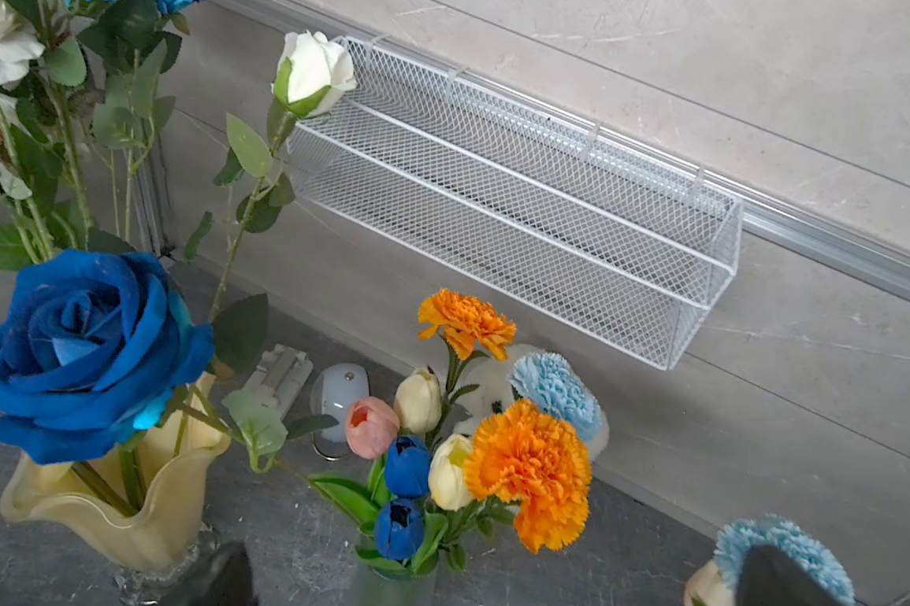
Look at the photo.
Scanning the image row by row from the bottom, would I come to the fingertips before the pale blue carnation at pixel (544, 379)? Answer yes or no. yes
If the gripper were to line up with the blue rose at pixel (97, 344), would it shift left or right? left
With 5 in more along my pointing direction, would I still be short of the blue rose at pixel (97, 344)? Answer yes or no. no
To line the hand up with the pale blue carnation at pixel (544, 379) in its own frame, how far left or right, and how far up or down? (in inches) 0.9 to the right, 5.4 down
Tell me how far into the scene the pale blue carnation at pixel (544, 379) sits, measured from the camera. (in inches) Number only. 14.1
